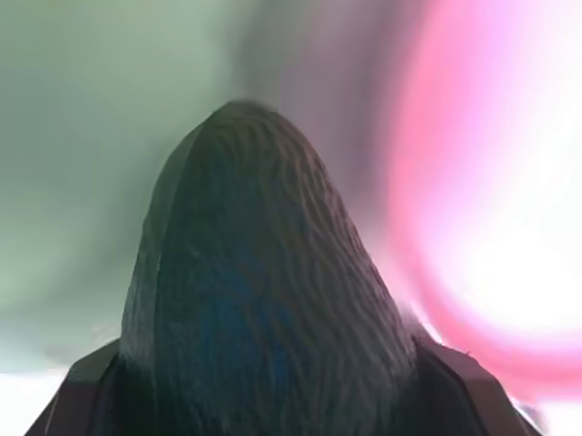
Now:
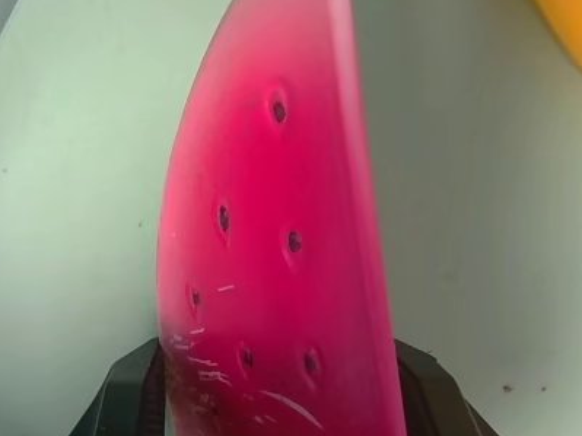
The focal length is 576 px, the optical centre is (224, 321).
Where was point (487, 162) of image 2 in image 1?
out of view
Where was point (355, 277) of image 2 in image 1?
moved
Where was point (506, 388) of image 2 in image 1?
out of view
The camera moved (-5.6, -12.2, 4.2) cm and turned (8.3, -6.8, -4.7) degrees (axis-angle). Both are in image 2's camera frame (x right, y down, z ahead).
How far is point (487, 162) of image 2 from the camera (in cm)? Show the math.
Same point in image 1: out of view, so can't triangulate
Depth by eye ≈ 13.2 cm
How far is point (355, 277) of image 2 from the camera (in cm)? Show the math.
Same point in image 1: it moved, so can't triangulate
Depth by eye ≈ 6.6 cm
